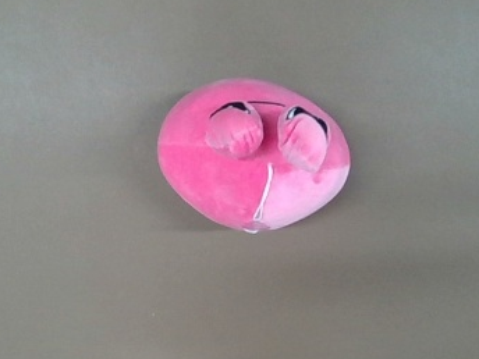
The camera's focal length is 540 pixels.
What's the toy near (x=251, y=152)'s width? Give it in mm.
181 mm
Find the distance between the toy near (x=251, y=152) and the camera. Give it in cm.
It's 45.9 cm away.
